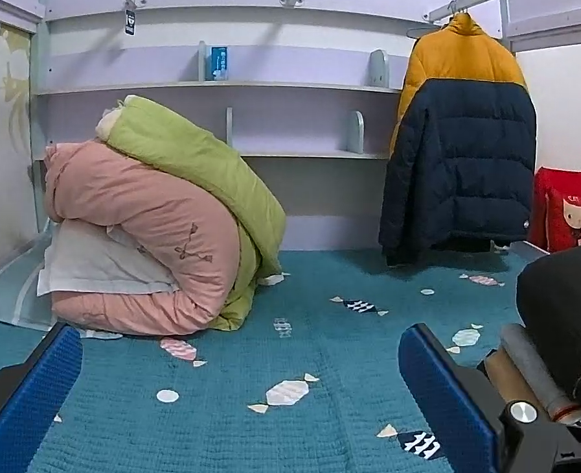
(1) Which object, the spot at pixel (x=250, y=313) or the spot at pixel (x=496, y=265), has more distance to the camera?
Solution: The spot at pixel (x=496, y=265)
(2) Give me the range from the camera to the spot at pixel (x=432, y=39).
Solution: 43.8 in
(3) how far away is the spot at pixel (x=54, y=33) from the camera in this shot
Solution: 45.6 in
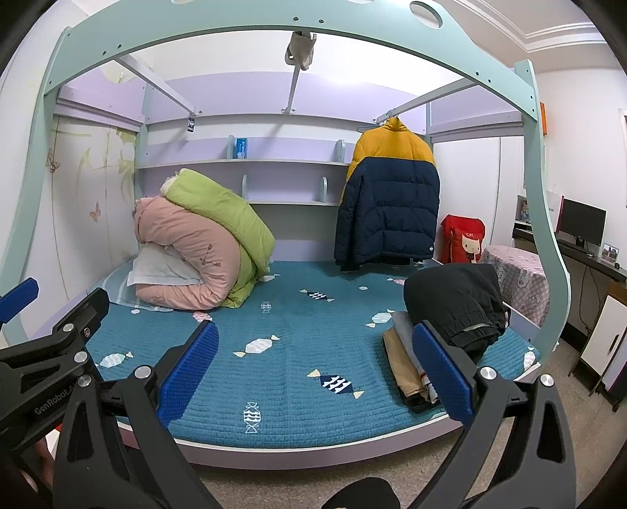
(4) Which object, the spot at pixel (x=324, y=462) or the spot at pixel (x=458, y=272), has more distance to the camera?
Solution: The spot at pixel (x=458, y=272)
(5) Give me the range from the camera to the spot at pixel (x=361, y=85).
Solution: 48.4 in
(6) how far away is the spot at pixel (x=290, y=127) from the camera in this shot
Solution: 51.1 in
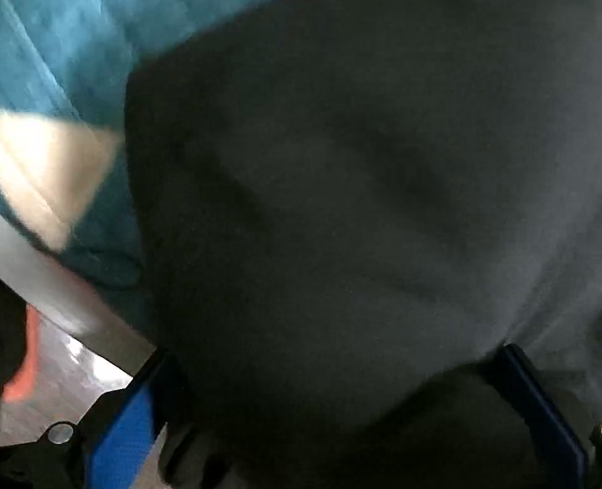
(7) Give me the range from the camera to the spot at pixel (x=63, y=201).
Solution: 3.2 in
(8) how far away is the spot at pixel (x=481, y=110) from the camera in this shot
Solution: 3.0 in
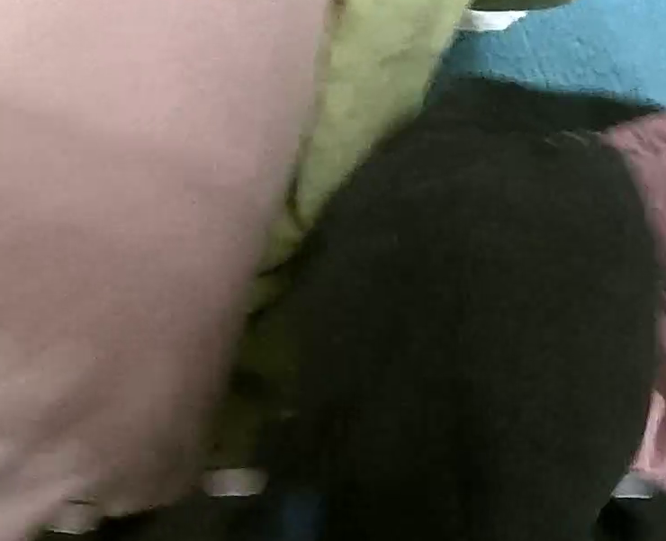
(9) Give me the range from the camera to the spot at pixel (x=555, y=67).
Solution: 11.9 in
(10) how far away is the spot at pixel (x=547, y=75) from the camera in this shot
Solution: 11.7 in
